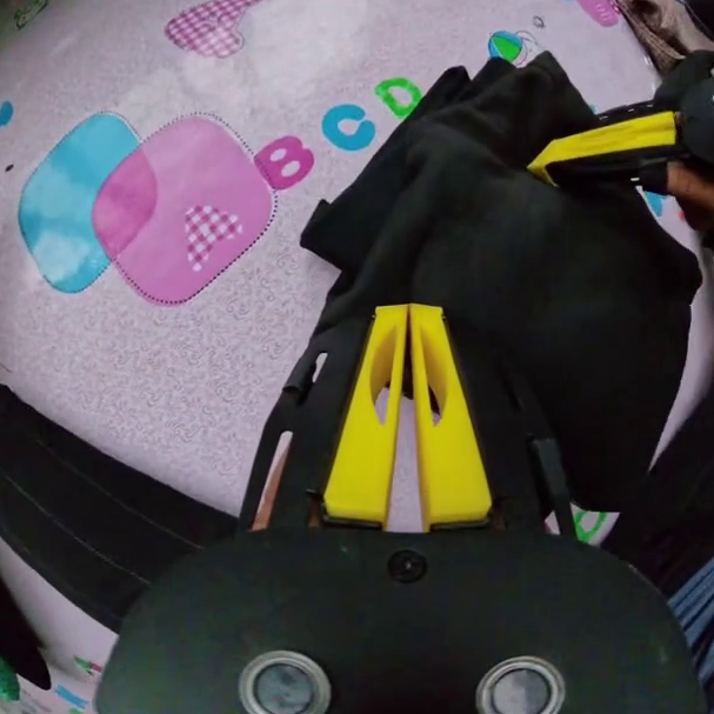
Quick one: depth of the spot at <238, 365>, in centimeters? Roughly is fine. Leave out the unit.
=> 25
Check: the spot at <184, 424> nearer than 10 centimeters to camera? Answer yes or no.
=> no
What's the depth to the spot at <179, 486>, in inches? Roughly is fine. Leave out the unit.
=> 10
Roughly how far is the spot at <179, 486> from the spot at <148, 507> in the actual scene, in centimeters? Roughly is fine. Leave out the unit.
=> 5
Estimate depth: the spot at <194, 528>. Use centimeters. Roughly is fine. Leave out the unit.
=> 22
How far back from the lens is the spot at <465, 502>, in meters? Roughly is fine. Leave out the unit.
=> 0.07
